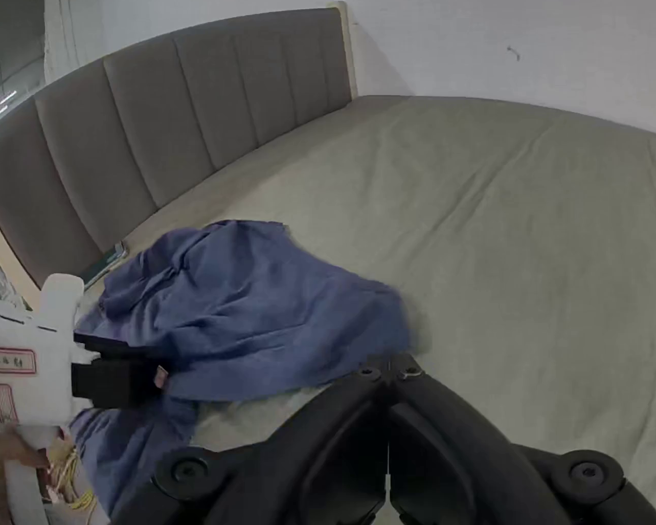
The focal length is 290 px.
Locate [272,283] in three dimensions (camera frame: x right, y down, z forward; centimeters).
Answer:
(-6.1, 2.3, 31.8)

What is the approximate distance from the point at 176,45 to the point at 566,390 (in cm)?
81.8

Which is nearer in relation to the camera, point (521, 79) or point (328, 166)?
point (328, 166)

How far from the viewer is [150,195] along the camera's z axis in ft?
1.82

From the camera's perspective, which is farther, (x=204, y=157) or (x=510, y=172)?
(x=204, y=157)

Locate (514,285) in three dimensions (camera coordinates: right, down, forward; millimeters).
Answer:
(173, 26, 234)

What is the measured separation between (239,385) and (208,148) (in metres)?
0.58

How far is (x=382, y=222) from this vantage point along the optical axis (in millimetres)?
355

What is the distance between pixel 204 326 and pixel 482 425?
0.27 m

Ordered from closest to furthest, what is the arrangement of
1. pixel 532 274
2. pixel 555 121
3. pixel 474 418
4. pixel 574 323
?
pixel 474 418 → pixel 574 323 → pixel 532 274 → pixel 555 121

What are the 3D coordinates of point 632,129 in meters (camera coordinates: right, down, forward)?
(0.825, -0.358, 0.425)

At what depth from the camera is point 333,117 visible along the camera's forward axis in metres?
0.80

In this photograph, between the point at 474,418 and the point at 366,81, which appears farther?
the point at 366,81

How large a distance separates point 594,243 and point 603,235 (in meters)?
0.03

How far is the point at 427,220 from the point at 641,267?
271mm

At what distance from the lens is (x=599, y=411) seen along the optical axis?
0.13 meters

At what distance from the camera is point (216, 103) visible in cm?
59.5

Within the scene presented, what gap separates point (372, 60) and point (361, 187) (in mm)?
764

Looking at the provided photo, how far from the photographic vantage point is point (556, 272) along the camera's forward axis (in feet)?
0.75

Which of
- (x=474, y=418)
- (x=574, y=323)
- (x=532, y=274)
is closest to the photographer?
(x=474, y=418)

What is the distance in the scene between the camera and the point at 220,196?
54.4 centimetres

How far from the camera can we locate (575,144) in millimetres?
406

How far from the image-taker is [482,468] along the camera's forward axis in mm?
47
